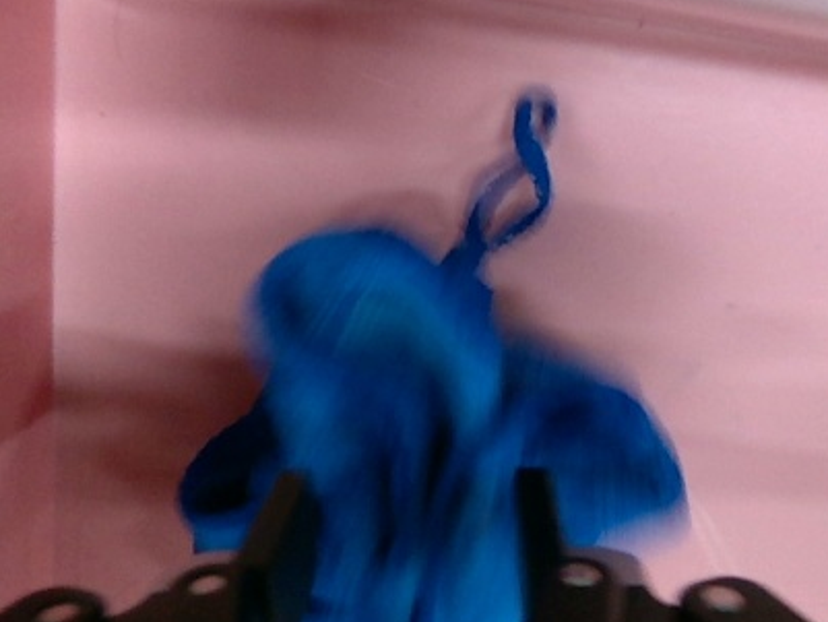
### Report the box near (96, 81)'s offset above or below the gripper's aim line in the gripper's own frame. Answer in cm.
9 cm up

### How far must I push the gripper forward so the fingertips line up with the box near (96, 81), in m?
~0.04 m

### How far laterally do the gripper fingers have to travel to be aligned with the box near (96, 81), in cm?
8 cm to the left

